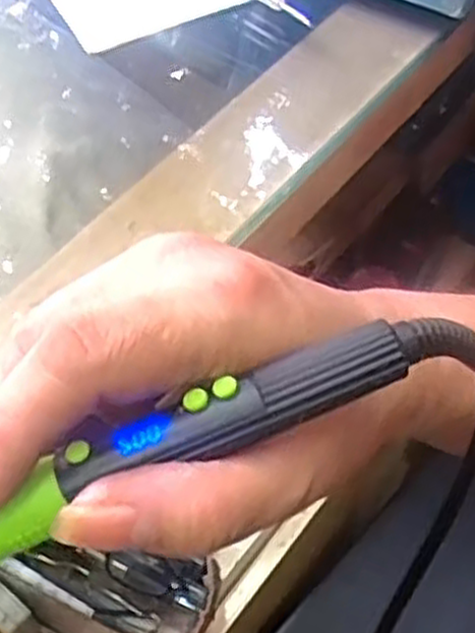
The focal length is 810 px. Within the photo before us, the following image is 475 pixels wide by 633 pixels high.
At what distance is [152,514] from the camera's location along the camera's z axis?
19.1 cm

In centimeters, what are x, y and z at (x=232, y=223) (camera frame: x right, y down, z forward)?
(-0.2, -3.7, 32.2)

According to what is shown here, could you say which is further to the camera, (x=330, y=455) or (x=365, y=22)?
(x=365, y=22)

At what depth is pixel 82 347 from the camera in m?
0.19

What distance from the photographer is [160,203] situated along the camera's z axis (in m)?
0.33

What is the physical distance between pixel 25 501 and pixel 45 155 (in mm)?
337

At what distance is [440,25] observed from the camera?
38.8cm

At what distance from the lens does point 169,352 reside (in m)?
0.20

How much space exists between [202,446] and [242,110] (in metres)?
0.20

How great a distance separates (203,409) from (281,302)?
1.42 inches

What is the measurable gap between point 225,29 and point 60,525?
0.31 metres

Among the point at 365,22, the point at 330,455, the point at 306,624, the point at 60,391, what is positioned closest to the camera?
the point at 60,391

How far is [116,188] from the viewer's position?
1.724 ft

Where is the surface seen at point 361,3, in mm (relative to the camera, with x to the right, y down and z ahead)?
(62, -157, 408)

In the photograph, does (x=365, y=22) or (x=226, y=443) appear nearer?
(x=226, y=443)

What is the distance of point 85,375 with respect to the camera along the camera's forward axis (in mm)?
187

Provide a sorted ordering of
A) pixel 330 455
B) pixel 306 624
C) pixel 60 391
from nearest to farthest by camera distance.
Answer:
pixel 60 391 < pixel 330 455 < pixel 306 624

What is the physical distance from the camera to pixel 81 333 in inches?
7.50

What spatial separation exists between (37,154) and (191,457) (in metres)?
0.34

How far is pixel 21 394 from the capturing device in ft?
0.62

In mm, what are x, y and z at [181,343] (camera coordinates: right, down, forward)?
(-14, 7, 196)
